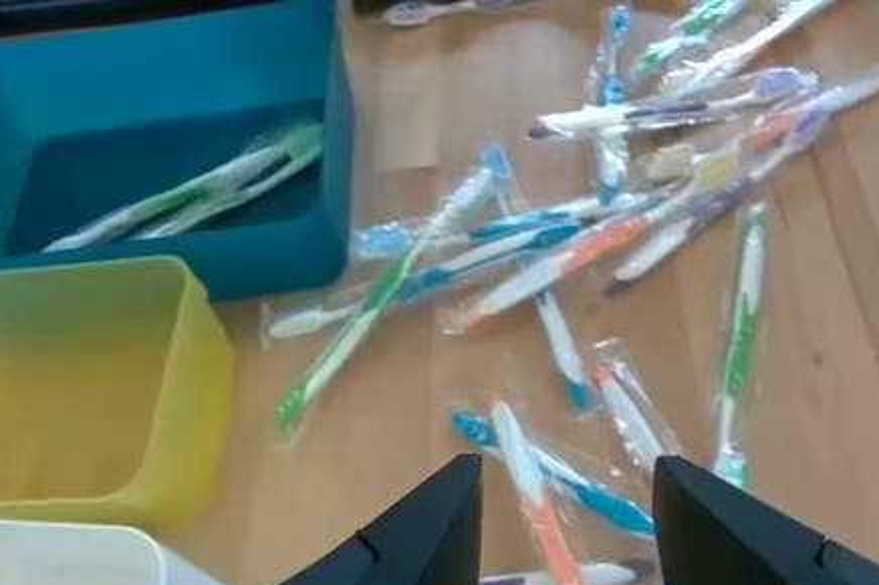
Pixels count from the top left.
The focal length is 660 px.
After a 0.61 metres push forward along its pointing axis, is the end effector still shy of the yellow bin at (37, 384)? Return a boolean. False
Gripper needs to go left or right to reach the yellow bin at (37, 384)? From what I can see, left.
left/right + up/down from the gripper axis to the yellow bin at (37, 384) It's 0.283 metres to the left and 0.081 metres down.
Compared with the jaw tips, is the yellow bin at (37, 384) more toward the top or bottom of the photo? The yellow bin at (37, 384) is closer to the top edge than the jaw tips.
